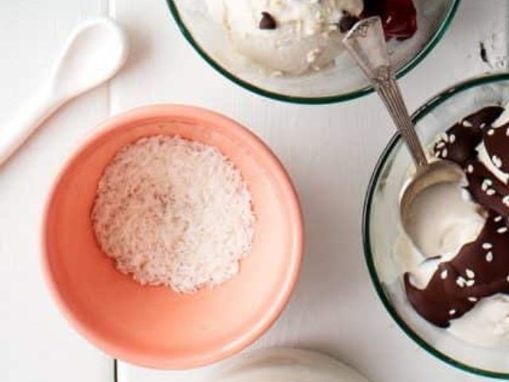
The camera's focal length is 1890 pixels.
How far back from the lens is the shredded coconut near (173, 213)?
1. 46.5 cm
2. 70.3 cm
2
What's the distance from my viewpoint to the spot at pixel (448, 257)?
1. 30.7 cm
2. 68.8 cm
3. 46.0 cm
2
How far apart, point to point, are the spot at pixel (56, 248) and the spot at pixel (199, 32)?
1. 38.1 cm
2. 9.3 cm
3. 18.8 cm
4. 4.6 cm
2
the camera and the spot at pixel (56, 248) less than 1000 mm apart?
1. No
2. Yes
2
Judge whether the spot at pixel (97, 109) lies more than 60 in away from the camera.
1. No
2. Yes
1
